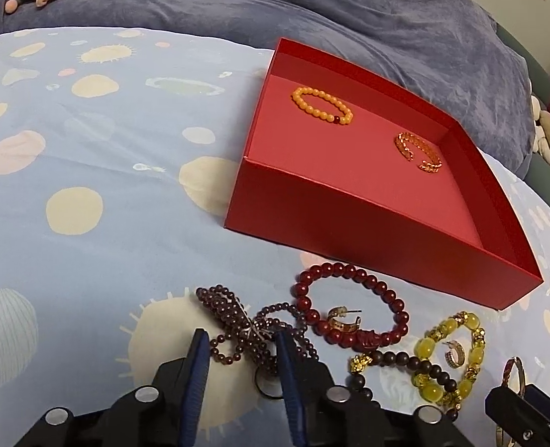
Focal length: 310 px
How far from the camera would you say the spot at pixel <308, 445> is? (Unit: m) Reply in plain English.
The spot at pixel <308, 445> lies at roughly 0.060 meters from the camera.

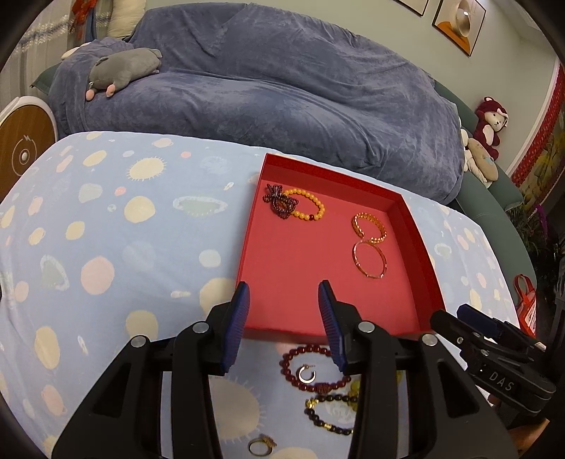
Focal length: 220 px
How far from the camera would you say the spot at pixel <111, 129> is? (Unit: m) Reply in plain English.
The spot at pixel <111, 129> lies at roughly 0.614 meters from the camera.

